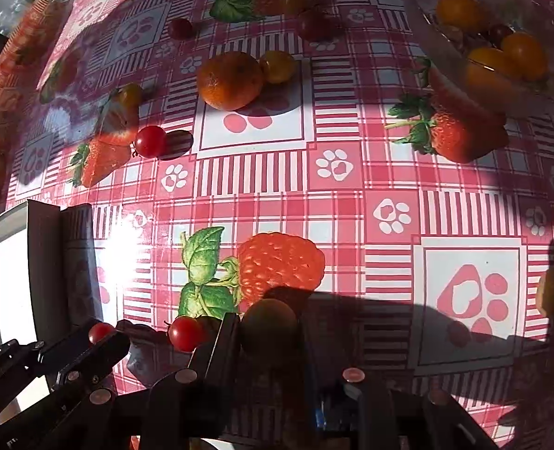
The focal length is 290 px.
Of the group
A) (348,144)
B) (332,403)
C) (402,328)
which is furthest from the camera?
(348,144)

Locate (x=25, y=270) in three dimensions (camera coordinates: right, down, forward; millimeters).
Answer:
(-244, 38, 196)

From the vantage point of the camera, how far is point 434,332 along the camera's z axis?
12.4cm

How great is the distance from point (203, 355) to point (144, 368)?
0.358ft

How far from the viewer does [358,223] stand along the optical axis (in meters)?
0.141

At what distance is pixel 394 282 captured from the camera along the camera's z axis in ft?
0.435

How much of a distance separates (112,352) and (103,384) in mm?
69

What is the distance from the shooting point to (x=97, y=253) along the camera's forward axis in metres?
0.178

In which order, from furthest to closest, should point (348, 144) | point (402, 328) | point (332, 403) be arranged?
point (348, 144)
point (402, 328)
point (332, 403)

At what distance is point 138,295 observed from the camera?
0.165 metres

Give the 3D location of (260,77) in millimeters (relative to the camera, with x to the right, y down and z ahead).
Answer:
(-9, -84, 147)

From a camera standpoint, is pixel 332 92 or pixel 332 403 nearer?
pixel 332 403

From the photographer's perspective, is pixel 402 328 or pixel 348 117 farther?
pixel 348 117

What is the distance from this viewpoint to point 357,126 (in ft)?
0.491

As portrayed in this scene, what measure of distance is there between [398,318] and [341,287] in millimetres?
34

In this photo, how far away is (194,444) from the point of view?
0.141 metres

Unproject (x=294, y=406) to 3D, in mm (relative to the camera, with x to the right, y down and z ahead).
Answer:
(11, 99, 134)

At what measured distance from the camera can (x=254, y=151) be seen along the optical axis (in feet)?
0.528

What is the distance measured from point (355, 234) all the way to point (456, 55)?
4.34 inches

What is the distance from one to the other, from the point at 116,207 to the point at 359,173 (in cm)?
16.1

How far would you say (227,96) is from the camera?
145 millimetres

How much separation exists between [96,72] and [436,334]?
1.151ft
